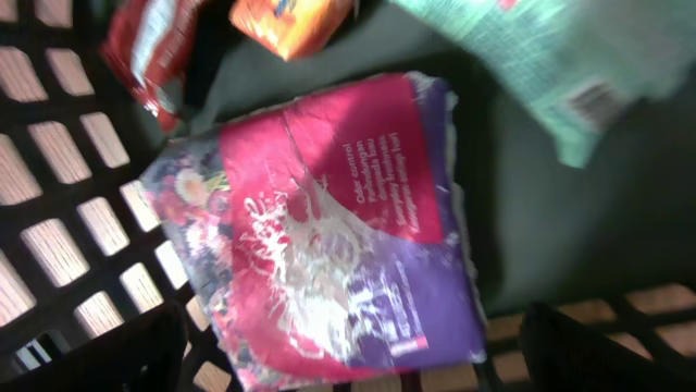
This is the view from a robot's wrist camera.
In order to align with the mint-green packet, should the arm translate left or right?
A) right
B) left
A) right
Self-check: in my camera frame, up or down to aim at the mint-green packet?
A) down
B) up
B) up
Still short of the mint-green packet after the jaws advance 0.03 m straight ahead?
A) Yes
B) No
A) Yes
